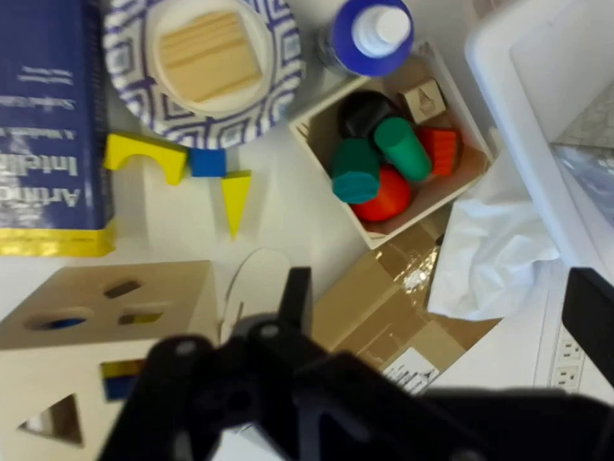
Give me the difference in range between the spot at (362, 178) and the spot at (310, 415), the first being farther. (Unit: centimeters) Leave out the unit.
28.1
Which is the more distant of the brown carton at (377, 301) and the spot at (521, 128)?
brown carton at (377, 301)
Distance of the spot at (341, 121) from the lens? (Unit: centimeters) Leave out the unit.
40.9
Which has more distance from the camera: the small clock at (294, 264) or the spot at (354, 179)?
not in the image
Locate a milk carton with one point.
milk carton not found
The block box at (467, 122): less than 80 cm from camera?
yes
